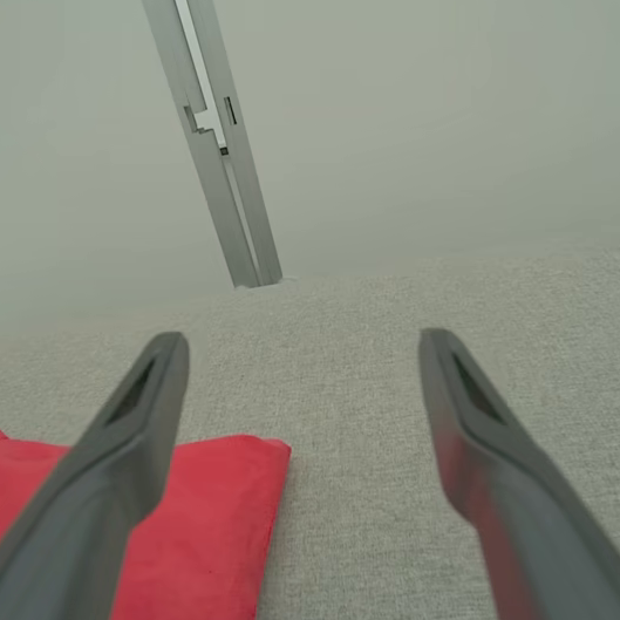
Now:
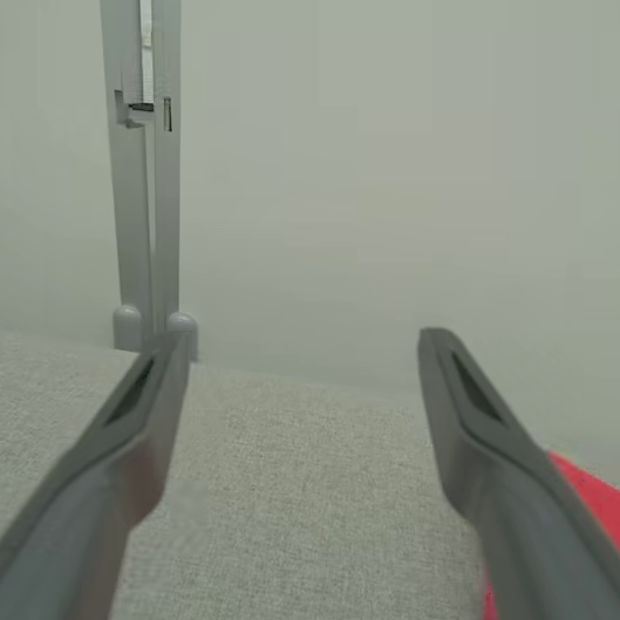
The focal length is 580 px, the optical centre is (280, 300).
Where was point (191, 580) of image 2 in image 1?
[389, 355]
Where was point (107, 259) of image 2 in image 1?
[214, 251]
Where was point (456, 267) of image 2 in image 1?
[510, 153]
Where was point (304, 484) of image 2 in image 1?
[445, 295]
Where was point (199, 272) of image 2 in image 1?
[293, 235]
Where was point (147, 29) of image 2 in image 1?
[195, 49]
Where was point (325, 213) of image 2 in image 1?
[383, 147]
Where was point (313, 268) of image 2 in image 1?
[387, 198]
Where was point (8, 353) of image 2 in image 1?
[185, 299]
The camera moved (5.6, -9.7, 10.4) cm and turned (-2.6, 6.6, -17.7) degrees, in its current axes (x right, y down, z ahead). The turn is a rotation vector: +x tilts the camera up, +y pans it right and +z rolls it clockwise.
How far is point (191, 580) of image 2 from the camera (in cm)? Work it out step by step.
In image 1: (389, 355)
Lens distortion: small
Corrected for the turn = (389, 355) rotated by (2.6, -6.6, 17.7) degrees = (304, 348)
Parallax in y = 348 - 580 = -232 px
Pixels from centre = 348 - 300 = 48 px
Depth = (focal length * move down - pixels from centre * move ahead) / parallax = (580 * (-9.7) - 48 * 10.4) / (-232) = (-5626 - 499.2) / (-232) = -6125.2 / (-232) = 26.4 cm
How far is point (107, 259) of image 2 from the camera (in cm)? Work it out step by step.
In image 1: (214, 251)
Lens distortion: small
Corrected for the turn = (214, 251) rotated by (2.6, -6.6, 17.7) degrees = (168, 195)
Parallax in y = 195 - 259 = -64 px
Pixels from centre = 195 - 300 = -105 px
Depth = (focal length * move down - pixels from centre * move ahead) / parallax = (580 * (-9.7) - (-105) * 10.4) / (-64) = (-5626 - (-1092)) / (-64) = -4534 / (-64) = 70.8 cm
